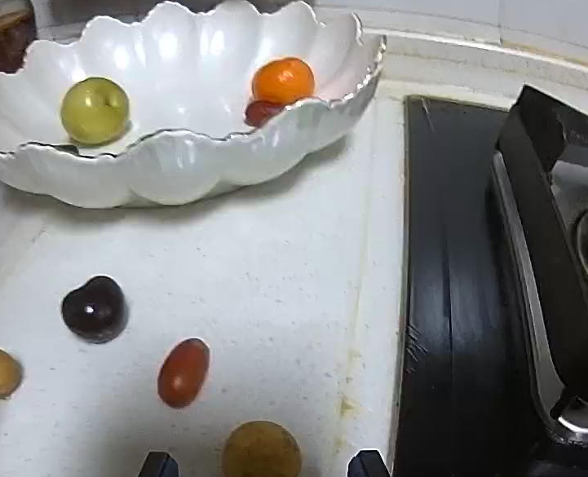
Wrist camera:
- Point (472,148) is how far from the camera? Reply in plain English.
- Approximately 330mm.
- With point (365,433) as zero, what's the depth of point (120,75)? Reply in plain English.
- Around 226mm deeper.
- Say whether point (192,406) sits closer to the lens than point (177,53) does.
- yes
